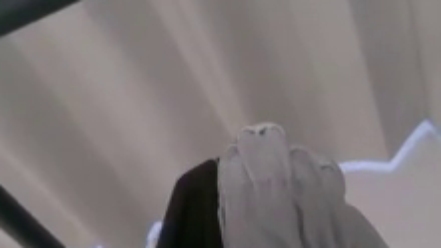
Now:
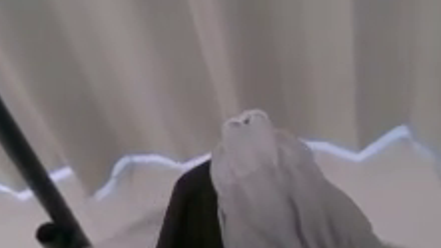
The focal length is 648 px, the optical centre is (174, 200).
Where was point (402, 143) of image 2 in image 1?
[427, 139]
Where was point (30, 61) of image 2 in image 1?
[46, 152]
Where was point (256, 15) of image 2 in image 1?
[259, 54]
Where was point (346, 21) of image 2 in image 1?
[350, 39]
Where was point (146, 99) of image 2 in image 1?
[167, 160]
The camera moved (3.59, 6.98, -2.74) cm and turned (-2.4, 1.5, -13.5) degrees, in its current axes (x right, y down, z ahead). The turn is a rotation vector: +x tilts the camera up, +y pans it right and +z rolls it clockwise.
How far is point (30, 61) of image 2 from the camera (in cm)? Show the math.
In image 1: (46, 152)
Lens distortion: small
Without the rotation = (46, 152) rotated by (2.4, -1.5, 13.5) degrees = (46, 94)
Shift in y = 94 - 61 = 33 px
Pixels from centre = 94 - 200 = -106 px
Depth = (focal length * move down - pixels from centre * move ahead) / shift = (648 * 6.98 - (-106) * (-2.74)) / 33 = (4523.04 - 290.44) / 33 = 4232.6 / 33 = 128.3 cm
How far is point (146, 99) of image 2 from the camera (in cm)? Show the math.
In image 1: (167, 160)
Lens distortion: small
Without the rotation = (167, 160) rotated by (2.4, -1.5, 13.5) degrees = (163, 130)
Shift in y = 130 - 99 = 31 px
Pixels from centre = 130 - 200 = -70 px
Depth = (focal length * move down - pixels from centre * move ahead) / shift = (648 * 6.98 - (-70) * (-2.74)) / 31 = (4523.04 - 191.8) / 31 = 4331.24 / 31 = 139.7 cm
